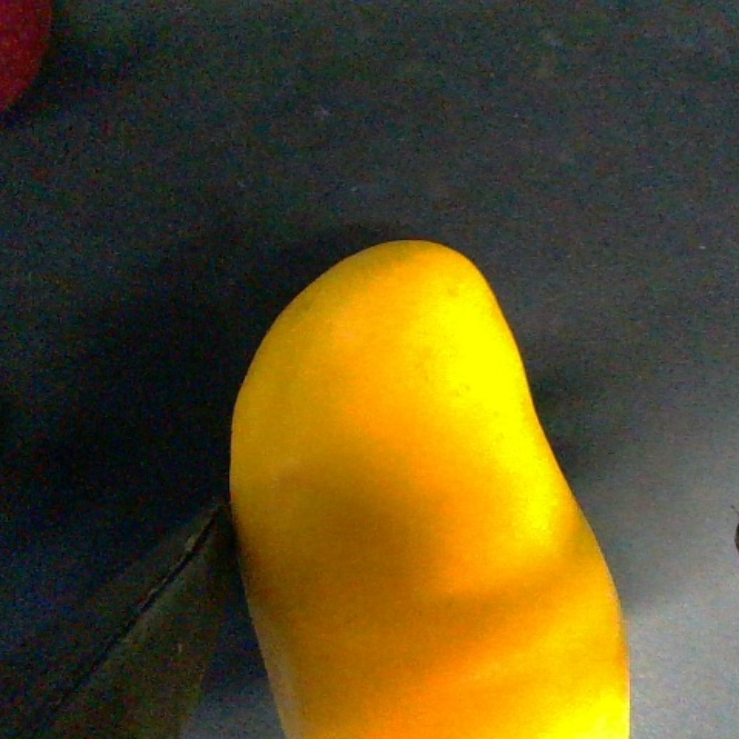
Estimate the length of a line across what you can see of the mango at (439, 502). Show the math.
True size: about 5.2 cm
Opposite edges: (239, 539), (566, 480)
Size in the image = sqrt((566 - 239)^2 + (539 - 480)^2) = 332 px
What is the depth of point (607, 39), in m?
0.157
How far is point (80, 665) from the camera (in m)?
0.065
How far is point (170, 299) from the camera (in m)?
0.143
